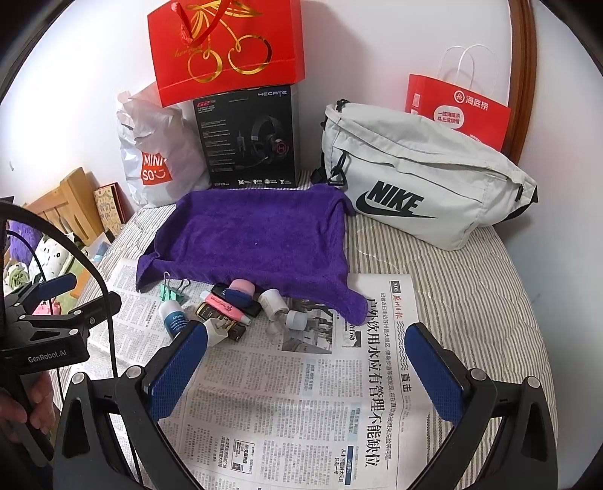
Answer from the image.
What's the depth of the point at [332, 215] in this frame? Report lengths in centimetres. 40 cm.
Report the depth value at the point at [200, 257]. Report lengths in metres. 0.37 m.
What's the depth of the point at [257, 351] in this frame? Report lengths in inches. 10 in.
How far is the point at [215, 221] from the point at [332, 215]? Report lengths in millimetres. 229 mm.
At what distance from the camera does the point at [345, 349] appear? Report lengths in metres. 0.26 m.
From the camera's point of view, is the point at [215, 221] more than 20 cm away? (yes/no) Yes.
